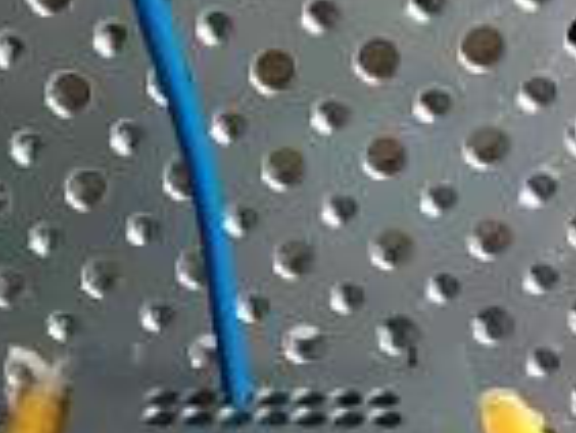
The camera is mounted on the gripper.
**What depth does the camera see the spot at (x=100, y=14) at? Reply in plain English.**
About 233 mm.

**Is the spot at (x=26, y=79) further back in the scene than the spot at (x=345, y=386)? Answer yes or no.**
Yes.

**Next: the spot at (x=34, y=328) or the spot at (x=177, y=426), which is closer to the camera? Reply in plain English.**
That's the spot at (x=177, y=426).

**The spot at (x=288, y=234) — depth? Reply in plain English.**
The camera is 250 mm from the spot at (x=288, y=234).

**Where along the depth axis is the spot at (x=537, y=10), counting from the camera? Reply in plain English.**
Approximately 234 mm.

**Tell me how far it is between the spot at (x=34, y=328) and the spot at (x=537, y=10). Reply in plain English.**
About 121 mm.

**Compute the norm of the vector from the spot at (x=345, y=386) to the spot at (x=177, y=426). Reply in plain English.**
It's about 19 mm.

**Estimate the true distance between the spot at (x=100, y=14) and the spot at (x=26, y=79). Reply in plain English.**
It's about 20 mm.

